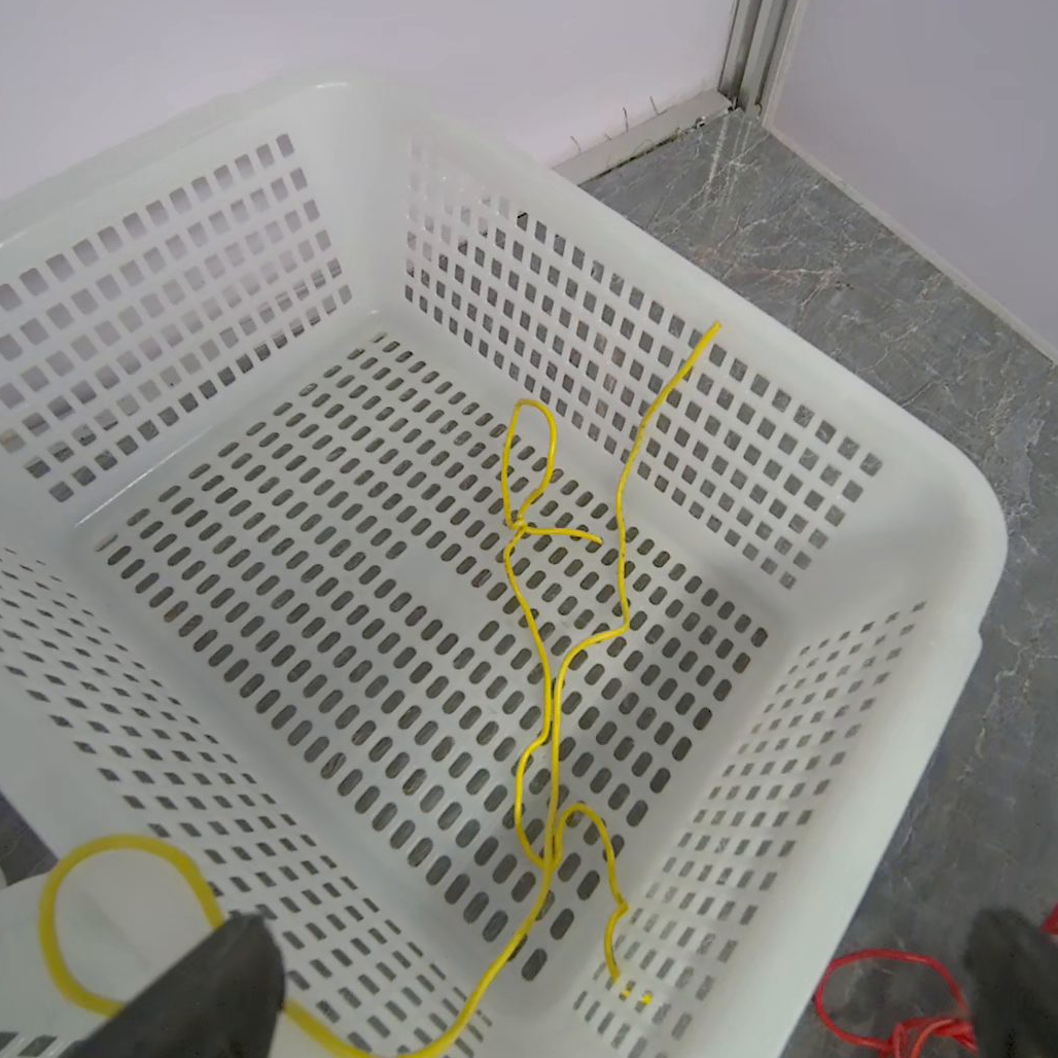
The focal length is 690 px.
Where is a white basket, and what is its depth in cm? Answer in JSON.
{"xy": [126, 450], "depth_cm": 30.9}
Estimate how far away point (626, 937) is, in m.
0.24
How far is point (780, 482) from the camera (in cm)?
28.7
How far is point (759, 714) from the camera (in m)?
0.29
